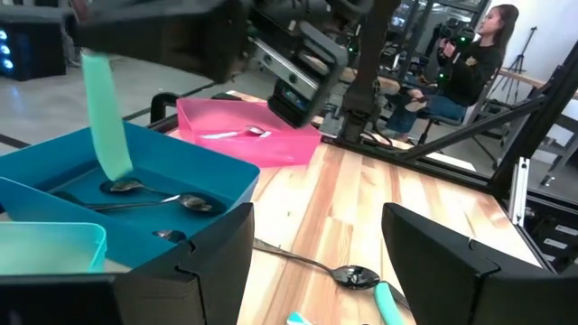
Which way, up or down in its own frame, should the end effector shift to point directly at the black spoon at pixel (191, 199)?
To aim directly at the black spoon at pixel (191, 199), the end effector must shift, in its own frame, down.
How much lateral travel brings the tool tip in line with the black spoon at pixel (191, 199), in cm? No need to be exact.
Maybe 15 centimeters to the left.
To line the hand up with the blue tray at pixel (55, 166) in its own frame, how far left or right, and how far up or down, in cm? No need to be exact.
Aligning the claw with the blue tray at pixel (55, 166) in the gripper frame takes 32 centimeters to the left and 8 centimeters down.
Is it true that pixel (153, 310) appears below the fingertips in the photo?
Yes.
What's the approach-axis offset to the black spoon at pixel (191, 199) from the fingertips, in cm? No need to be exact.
Roughly 27 centimeters.
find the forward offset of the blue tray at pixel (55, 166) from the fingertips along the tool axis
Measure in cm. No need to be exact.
It's 26 centimeters.
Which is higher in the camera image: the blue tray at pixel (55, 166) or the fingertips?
In the camera image, the blue tray at pixel (55, 166) appears higher than the fingertips.
